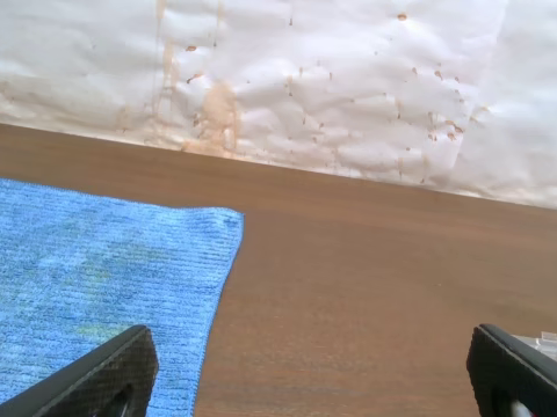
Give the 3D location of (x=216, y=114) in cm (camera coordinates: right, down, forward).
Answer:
(-9.6, -14.8, 59.6)

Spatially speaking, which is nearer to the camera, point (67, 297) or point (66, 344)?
point (66, 344)

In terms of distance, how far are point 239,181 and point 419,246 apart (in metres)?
0.27

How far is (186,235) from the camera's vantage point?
42.0 cm

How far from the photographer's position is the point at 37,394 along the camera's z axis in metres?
0.07

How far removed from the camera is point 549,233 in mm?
543

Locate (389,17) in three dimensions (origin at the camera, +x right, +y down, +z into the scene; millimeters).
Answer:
(157, -270, 521)

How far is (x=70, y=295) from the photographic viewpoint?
1.068 feet

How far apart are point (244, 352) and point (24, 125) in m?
0.56

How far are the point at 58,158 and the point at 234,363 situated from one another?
41.7 centimetres

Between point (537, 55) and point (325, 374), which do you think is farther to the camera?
point (537, 55)

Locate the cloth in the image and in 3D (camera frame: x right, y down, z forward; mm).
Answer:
(56,278), at (-194, 62, 341)

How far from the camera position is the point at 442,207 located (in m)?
0.57

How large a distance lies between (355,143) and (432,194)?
15.4 cm

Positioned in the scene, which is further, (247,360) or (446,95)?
(446,95)

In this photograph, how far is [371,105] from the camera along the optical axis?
574 mm

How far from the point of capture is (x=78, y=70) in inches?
22.81

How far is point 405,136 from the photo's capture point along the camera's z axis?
59.0cm
